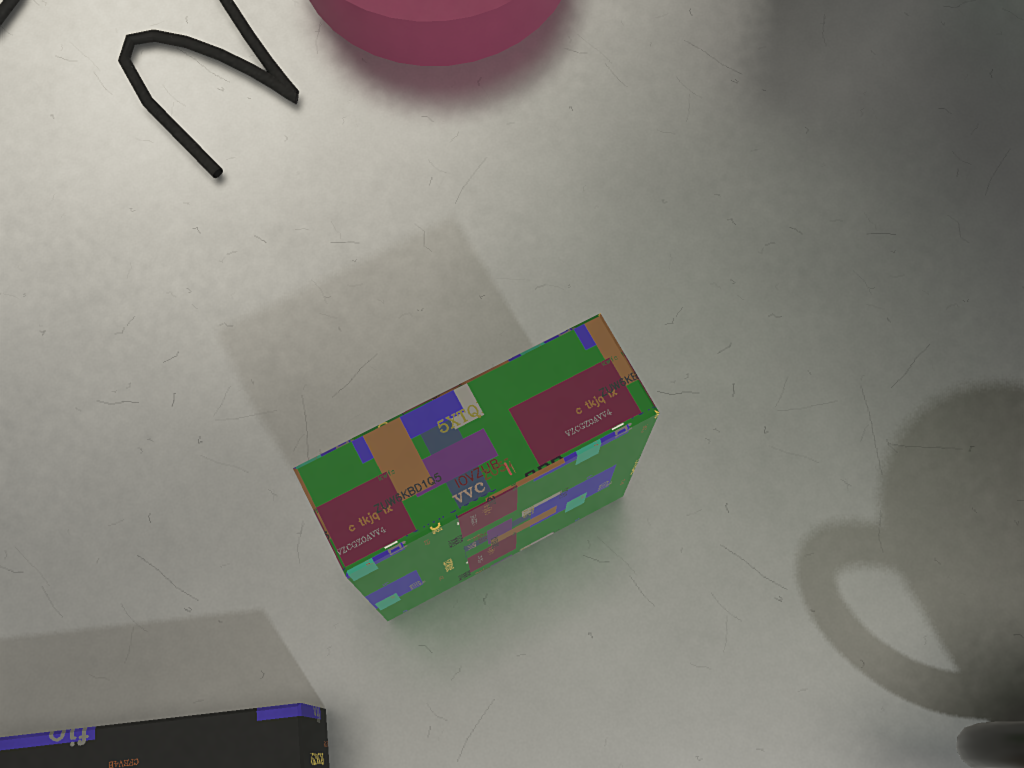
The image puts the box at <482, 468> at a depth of 24.6 cm.
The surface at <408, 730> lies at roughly 31.4 cm from the camera.
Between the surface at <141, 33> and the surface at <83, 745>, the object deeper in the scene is the surface at <141, 33>.
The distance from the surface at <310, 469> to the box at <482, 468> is 3.6 cm.
